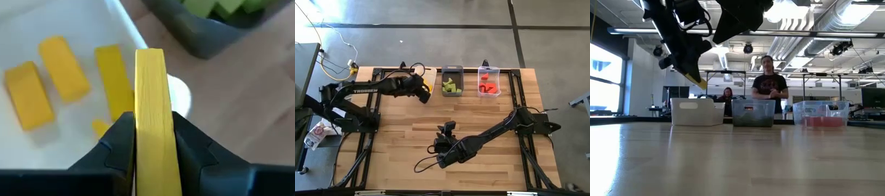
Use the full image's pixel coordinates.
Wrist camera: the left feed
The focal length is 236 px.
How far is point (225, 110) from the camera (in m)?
0.250
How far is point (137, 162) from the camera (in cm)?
8.0
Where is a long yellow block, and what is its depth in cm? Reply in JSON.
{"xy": [154, 121], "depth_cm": 9.1}
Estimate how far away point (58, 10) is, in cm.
27.0
